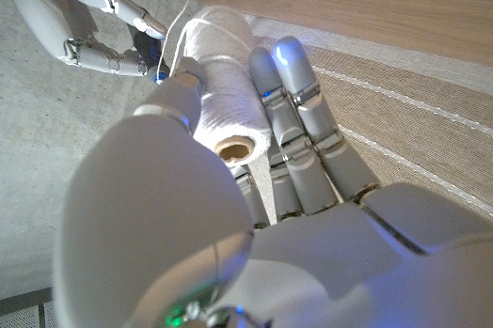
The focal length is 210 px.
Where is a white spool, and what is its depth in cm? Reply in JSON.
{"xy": [232, 132], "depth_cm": 11.0}
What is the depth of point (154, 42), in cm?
27.5
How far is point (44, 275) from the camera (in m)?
1.10
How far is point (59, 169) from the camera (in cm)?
90.6
